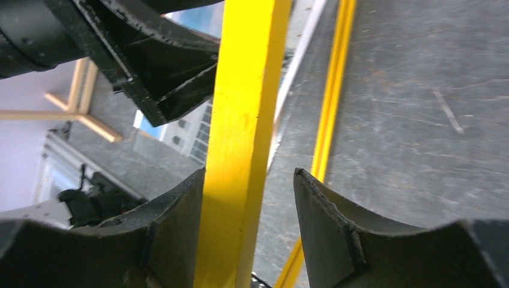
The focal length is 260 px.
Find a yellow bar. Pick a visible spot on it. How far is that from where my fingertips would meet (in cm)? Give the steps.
Where the fingertips would meet: at (250, 174), depth ≈ 15.0 cm
Yellow bar: at (255, 21), depth ≈ 10.6 cm
Forward = object depth − fingertip depth = 10.6 − 15.0 = -4.4 cm
Right of the fingertips ≈ 0.2 cm
Down from the fingertips ≈ -6.8 cm
Total distance = √(forward² + right² + down²) = √((-4.4)² + 0.2² + (-6.8)²) = 8.1 cm
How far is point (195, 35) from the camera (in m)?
0.14
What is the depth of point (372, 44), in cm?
37.5
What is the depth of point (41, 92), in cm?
65.5
